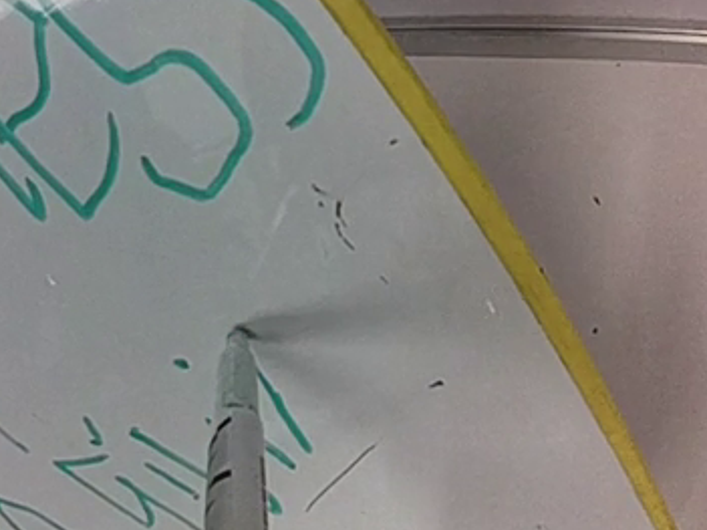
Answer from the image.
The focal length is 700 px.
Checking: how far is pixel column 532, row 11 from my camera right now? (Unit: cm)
I'd estimate 44.0 cm.
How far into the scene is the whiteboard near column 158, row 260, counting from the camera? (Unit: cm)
Close to 14.4 cm.
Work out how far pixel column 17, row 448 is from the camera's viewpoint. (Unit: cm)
I'd say 18.3 cm.
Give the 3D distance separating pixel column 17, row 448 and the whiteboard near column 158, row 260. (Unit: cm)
Just about 8.9 cm.
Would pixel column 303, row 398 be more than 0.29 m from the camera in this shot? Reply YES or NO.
NO
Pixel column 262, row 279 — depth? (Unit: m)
Maybe 0.146 m.
